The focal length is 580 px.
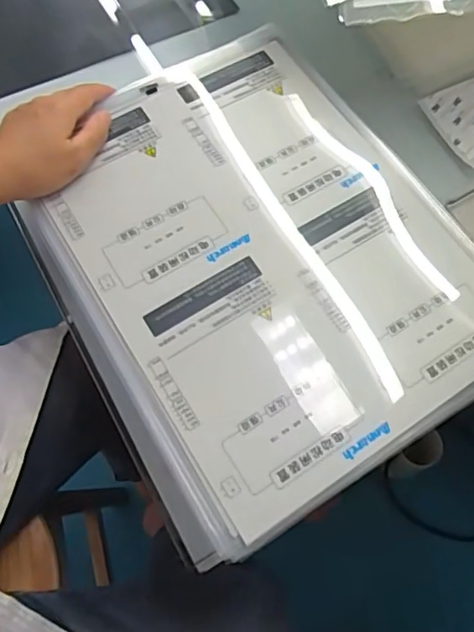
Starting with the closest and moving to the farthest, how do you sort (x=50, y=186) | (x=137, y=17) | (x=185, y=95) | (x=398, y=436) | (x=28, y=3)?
(x=398, y=436)
(x=50, y=186)
(x=185, y=95)
(x=28, y=3)
(x=137, y=17)

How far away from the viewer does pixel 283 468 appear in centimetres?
40.5

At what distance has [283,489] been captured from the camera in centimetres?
40.0

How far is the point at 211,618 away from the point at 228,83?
1.634ft

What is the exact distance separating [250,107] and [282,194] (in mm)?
102

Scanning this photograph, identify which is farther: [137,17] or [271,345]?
[137,17]

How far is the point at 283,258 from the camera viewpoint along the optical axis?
46.3cm

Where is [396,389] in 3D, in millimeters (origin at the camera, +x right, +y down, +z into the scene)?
(117, 53, 426)

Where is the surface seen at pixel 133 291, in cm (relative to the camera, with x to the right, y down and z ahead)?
(-8.1, -2.0, 45.7)

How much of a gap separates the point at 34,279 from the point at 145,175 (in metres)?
1.191

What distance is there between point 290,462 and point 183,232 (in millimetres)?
201

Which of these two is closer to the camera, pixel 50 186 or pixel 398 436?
pixel 398 436

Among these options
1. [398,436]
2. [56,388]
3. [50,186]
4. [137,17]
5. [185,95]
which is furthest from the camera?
[137,17]

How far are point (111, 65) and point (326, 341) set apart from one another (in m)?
0.448

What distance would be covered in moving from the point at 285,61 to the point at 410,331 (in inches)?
11.62

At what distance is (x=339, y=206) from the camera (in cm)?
48.7

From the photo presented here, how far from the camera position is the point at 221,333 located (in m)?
0.444

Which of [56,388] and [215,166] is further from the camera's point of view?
[56,388]

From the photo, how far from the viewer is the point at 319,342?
0.438 meters

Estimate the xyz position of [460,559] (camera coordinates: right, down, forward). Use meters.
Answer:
(0.399, 0.431, 1.050)

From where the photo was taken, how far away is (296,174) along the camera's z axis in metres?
0.501

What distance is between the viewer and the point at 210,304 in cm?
45.2

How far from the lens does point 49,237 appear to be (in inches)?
19.55
